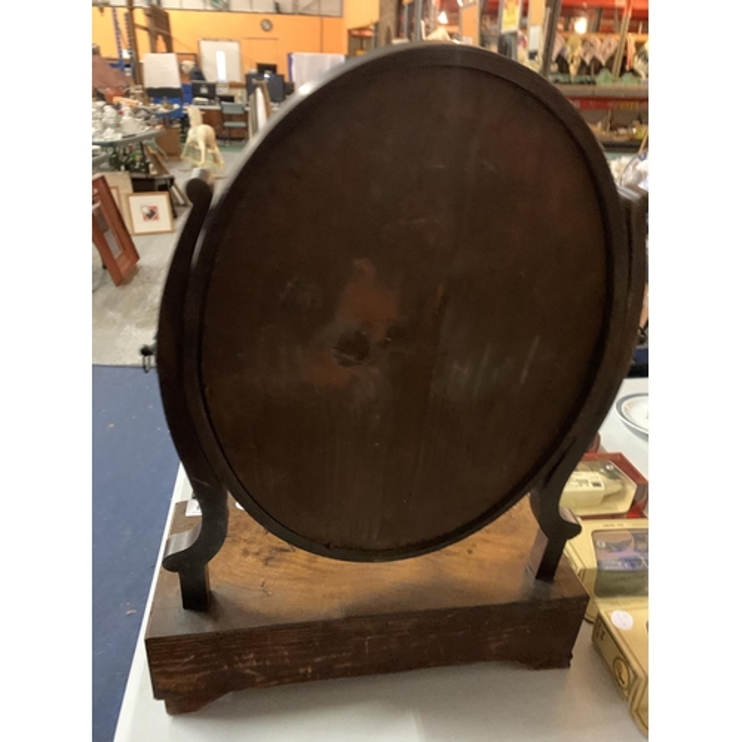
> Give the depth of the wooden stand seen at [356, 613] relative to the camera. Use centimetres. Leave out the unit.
85.2
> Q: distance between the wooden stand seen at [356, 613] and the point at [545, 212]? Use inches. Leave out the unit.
15.5
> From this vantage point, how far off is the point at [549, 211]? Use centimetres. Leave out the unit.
72.8
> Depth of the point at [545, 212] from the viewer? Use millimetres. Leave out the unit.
727
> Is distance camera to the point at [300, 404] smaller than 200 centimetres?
Yes
